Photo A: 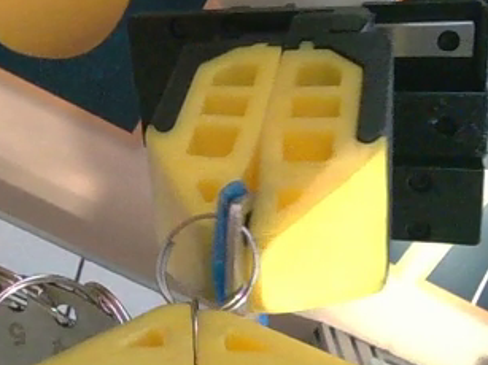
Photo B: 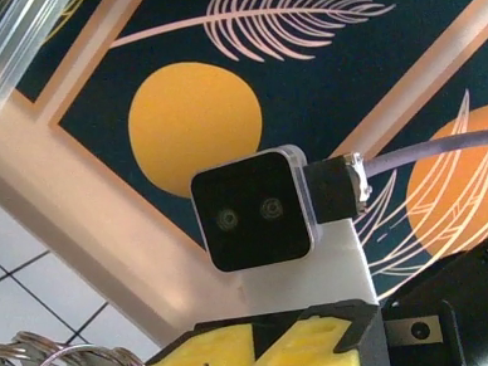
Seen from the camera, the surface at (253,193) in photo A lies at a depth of 12.3 cm.
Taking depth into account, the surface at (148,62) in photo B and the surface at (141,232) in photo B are 22.9 cm apart.
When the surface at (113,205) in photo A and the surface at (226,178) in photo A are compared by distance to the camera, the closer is the surface at (226,178) in photo A.
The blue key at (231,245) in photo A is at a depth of 11.2 cm.
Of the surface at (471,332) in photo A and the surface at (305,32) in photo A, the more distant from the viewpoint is the surface at (471,332) in photo A.
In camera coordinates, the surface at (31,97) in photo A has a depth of 64.9 cm.
